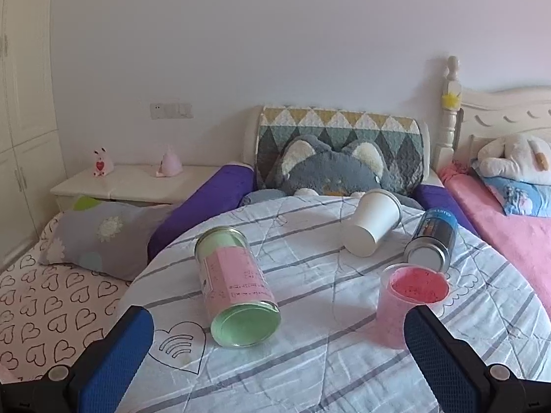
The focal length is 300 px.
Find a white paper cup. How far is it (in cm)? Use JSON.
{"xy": [377, 213], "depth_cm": 42.4}
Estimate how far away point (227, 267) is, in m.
0.297
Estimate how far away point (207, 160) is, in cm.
150.6
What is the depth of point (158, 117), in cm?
144.8
